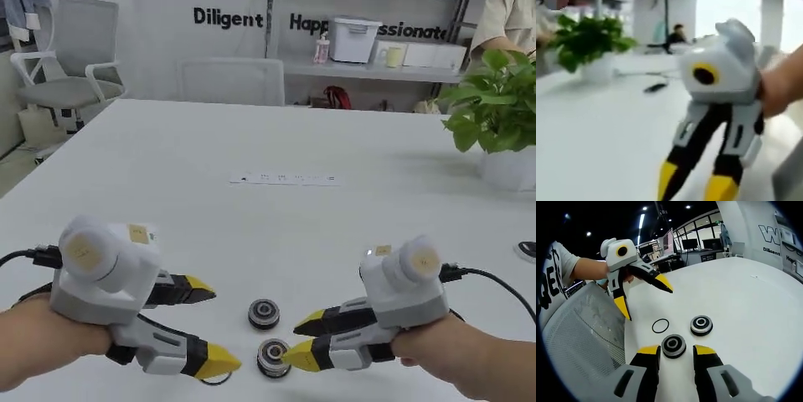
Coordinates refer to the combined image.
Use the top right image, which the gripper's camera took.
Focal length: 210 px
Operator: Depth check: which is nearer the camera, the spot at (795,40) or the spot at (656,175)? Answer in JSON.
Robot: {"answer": "spot at (656,175)"}
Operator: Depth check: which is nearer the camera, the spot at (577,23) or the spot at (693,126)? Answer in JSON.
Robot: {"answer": "spot at (693,126)"}
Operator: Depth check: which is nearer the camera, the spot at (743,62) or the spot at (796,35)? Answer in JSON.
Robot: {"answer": "spot at (743,62)"}
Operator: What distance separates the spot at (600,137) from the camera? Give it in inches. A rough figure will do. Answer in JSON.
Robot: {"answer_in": 15}
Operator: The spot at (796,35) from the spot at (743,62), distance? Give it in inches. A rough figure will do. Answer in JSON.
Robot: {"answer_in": 211}
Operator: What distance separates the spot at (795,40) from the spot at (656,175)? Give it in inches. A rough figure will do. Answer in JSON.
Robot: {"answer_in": 212}
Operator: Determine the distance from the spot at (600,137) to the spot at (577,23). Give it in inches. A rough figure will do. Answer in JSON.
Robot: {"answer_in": 23}
